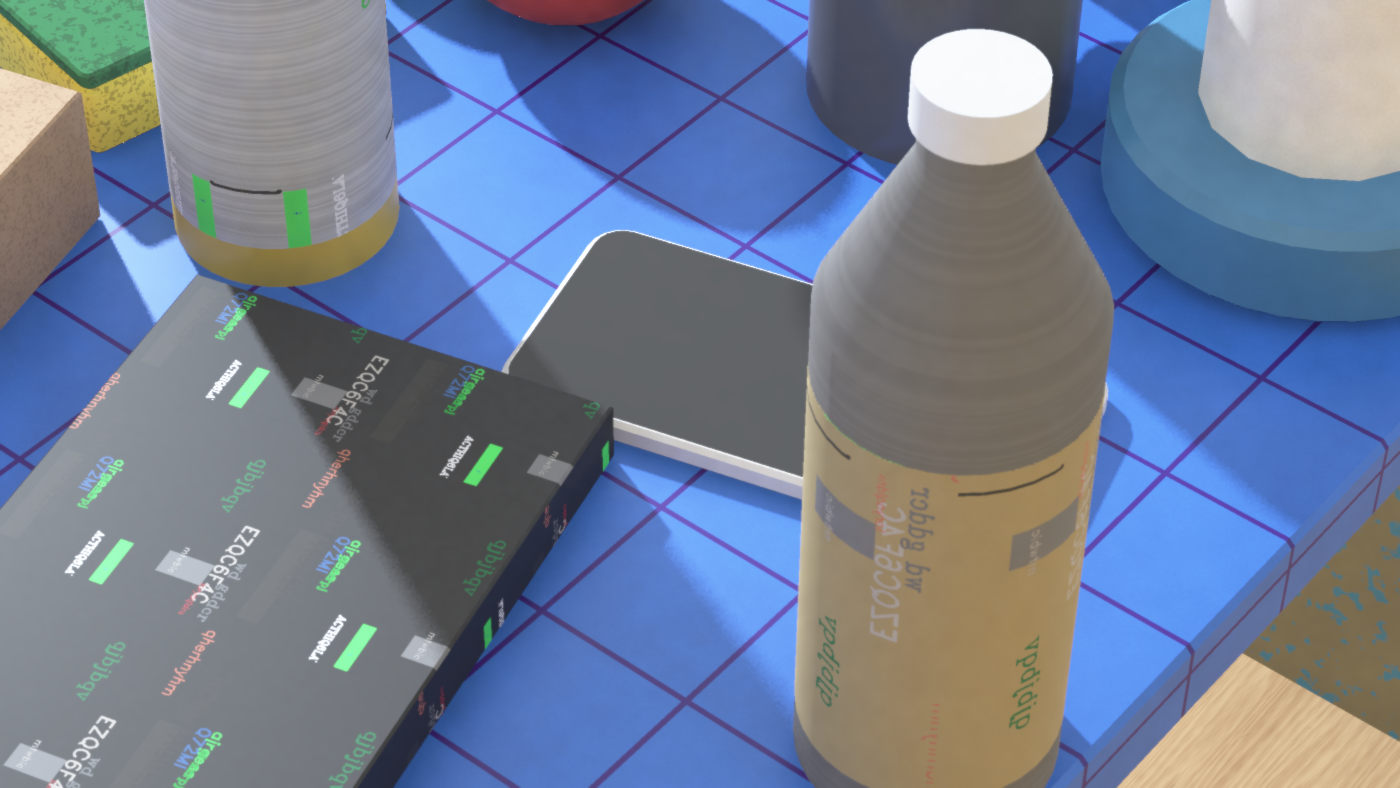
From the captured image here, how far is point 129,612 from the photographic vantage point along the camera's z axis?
855 millimetres

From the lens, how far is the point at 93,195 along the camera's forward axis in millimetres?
989

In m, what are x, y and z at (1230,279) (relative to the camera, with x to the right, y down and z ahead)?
(0.154, -0.033, 0.963)

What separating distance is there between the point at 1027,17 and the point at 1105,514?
0.162 metres

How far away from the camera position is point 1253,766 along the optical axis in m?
2.021

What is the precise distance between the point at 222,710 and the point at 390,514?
0.257ft

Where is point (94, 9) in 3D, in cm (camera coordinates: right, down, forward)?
(-18.7, -11.8, 102.0)

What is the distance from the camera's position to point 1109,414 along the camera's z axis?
3.083ft

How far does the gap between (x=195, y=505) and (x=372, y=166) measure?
0.132 m

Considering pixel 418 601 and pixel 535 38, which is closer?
pixel 418 601

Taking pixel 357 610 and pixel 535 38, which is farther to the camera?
pixel 535 38

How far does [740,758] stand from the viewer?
848 millimetres

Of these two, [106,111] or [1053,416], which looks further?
[106,111]

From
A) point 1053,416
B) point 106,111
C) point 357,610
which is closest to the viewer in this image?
point 1053,416

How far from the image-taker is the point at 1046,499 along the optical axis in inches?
29.68

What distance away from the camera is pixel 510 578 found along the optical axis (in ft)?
2.870

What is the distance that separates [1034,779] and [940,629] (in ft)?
0.246

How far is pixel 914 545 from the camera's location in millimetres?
757

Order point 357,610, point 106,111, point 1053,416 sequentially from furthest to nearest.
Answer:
1. point 106,111
2. point 357,610
3. point 1053,416

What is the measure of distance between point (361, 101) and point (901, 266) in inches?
10.65

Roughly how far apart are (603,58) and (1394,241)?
26.2cm

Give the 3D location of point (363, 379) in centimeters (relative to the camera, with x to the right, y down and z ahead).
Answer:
(-9.3, -0.4, 91.9)

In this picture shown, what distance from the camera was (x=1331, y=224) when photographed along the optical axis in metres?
0.946
